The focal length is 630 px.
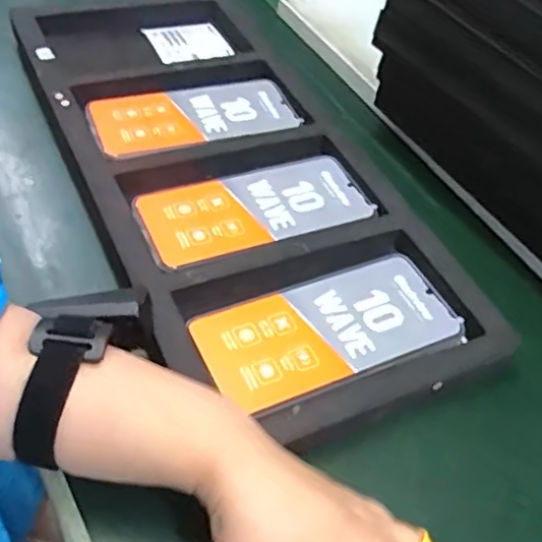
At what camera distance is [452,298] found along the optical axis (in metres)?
0.430

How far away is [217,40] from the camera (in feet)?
2.112

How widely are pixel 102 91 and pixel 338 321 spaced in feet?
0.964

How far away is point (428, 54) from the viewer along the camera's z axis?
47.6cm

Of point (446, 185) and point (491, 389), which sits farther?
point (446, 185)

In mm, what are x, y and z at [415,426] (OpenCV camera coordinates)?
(87, 95, 381)

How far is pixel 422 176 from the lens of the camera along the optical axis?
0.563m

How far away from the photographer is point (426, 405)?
0.380 metres

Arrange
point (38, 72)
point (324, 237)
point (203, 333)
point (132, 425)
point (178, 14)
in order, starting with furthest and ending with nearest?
point (178, 14), point (38, 72), point (324, 237), point (203, 333), point (132, 425)

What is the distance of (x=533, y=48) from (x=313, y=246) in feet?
0.621

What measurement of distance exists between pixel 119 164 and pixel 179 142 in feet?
0.198

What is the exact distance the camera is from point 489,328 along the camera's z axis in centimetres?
41.2

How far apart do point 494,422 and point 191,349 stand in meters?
0.203

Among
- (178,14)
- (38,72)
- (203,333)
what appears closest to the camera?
(203,333)

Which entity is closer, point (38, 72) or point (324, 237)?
point (324, 237)

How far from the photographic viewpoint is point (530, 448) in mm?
402

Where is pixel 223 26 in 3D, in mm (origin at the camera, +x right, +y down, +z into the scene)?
(-49, -249, 648)

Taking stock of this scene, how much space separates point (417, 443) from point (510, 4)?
286mm

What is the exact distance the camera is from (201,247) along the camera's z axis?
43.3cm

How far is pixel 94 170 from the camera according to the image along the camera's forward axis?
1.493 feet

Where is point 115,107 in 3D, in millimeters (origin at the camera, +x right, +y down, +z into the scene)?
(-131, -137, 529)

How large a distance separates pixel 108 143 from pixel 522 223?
12.89 inches

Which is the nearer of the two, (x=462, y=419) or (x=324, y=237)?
(x=462, y=419)
